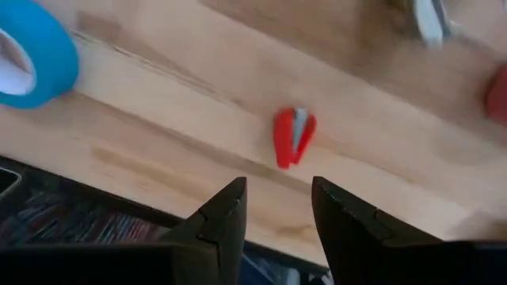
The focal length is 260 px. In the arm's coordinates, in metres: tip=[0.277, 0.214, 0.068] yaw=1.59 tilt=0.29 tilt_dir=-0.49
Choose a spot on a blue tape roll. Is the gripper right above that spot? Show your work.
Blue tape roll: pixel (28, 24)
Spot straight below the gripper: (289, 103)
Offset right in the picture ≈ -0.151 m
Offset up in the picture ≈ 0.050 m
Picture right, in the arm's axes = (cos(yaw), sin(yaw)) = (cos(1.59), sin(1.59)) = (-0.019, 1.000)
Picture up, in the arm's axes = (-sin(yaw), cos(yaw)) = (-1.000, -0.019)
Move = offset right · picture right + offset up · picture up = -0.151 · (-0.019, 1.000) + 0.050 · (-1.000, -0.019) = (-0.047, -0.152) m
Goal = tip + move = (0.277, 0.214) + (-0.047, -0.152) = (0.230, 0.062) m
Length of the move = √((-0.047)² + (-0.152)²) = 0.159 m
Lined up (within 0.02 m)? 0.159 ≥ 0.02, so no
